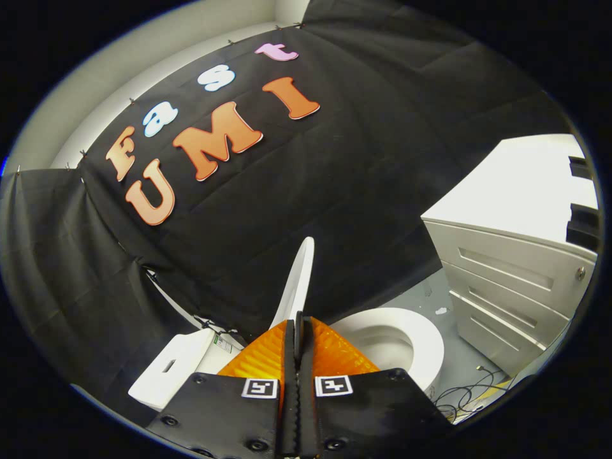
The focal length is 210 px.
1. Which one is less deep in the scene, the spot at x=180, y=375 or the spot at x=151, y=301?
spot at x=180, y=375
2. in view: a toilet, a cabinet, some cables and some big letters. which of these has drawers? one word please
cabinet
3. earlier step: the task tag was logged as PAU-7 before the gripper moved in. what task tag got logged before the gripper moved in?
the task tag logged was PAU-7.
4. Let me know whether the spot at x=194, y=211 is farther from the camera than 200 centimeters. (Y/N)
N
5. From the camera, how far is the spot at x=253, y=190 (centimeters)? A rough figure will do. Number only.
86
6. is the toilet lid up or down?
the toilet lid is up.
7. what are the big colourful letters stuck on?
the letters are on the black cloth hanging behind everything.
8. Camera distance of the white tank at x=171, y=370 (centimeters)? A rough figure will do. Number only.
26
